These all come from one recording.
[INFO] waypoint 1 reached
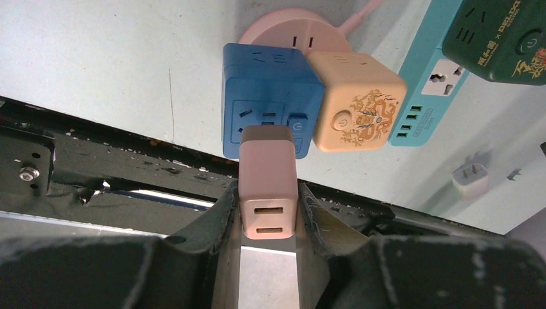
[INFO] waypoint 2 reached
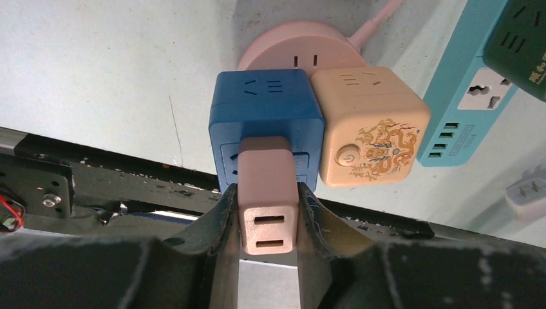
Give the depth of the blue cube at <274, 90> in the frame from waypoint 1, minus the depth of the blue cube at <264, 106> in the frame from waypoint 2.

0.02 metres

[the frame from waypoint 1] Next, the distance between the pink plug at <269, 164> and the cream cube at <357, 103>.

0.09 metres

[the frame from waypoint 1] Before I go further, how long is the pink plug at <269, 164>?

0.06 metres

